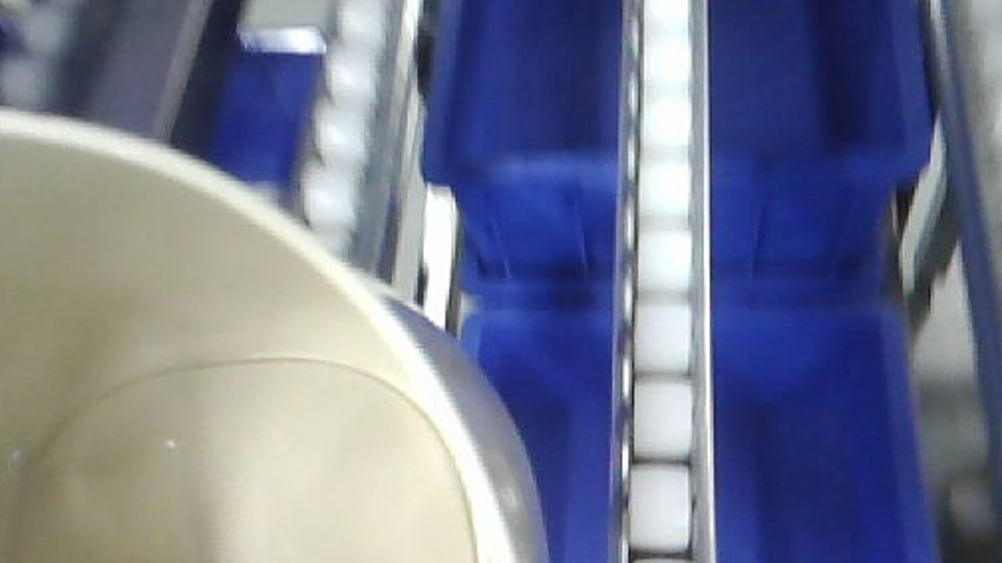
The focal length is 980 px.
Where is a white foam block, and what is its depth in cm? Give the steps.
Location: (659, 490)
Endpoints: (660, 466), (660, 552)
Apparent size = 552 − 466 = 86 px
Physical size ≈ 3.1 cm
Distance = focal length × physical size ÷ apparent size = 980 × 3.1 ÷ 86 = 35.3 cm
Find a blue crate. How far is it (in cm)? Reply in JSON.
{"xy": [818, 96], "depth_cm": 77.8}
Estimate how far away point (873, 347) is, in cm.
80.4
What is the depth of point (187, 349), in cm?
17.2
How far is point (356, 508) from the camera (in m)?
0.176
